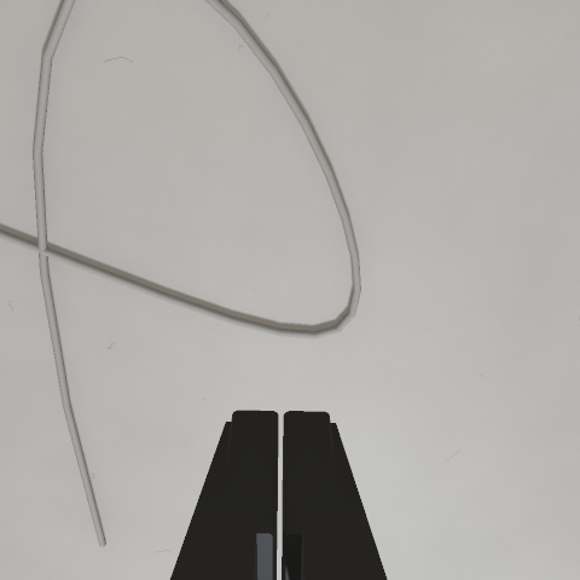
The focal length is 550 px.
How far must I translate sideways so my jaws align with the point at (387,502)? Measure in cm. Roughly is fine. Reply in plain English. The left-right offset of the point at (387,502) with respect to the end effector is 5cm right.
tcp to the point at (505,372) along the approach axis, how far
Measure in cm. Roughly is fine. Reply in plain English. Counting only the direction the gripper points, the point at (505,372) is ahead of the jaw tips by 11cm.
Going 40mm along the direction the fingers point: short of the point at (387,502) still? Yes.
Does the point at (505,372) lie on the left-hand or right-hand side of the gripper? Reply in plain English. In the photo, the point at (505,372) is found to the right of the gripper.
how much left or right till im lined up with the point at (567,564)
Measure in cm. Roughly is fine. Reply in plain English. With respect to the gripper tips, the lateral displacement of the point at (567,564) is 14cm right.
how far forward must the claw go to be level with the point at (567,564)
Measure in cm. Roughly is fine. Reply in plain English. Looking down the gripper's axis, the fingertips are behind the point at (567,564) by 10cm.
